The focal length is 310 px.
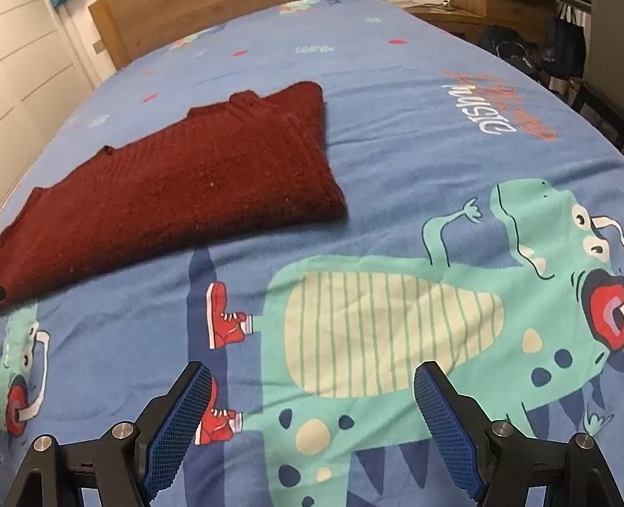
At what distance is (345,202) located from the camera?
0.791 feet

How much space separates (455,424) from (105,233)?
0.309 metres

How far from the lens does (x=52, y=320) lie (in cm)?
24.2

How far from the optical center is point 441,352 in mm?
163

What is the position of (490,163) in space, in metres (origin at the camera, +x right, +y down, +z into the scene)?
(0.166, -0.088, 0.249)

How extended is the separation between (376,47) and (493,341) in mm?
620

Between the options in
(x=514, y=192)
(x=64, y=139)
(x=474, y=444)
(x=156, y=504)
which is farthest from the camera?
(x=64, y=139)

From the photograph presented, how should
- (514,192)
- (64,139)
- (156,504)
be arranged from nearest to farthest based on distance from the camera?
(156,504) < (514,192) < (64,139)

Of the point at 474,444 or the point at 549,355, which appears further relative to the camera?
the point at 549,355

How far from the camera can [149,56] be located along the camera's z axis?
124.1 cm

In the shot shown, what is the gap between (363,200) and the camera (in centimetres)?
24.5

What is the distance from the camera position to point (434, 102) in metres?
0.340

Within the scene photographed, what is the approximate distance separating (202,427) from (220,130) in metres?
0.279

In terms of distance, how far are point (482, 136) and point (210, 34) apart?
55.76 inches

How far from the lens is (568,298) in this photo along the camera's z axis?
16.0 centimetres

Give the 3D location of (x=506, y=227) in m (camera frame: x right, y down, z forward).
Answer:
(0.147, -0.023, 0.202)

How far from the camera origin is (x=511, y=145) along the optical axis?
26.2cm

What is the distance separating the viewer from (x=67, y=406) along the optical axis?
185 millimetres

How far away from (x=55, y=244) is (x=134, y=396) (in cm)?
21.9

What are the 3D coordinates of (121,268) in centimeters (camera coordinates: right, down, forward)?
(-17.7, 1.0, 25.1)

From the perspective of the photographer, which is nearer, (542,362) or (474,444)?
(474,444)

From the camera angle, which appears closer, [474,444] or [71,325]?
[474,444]

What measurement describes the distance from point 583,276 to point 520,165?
4.97 inches
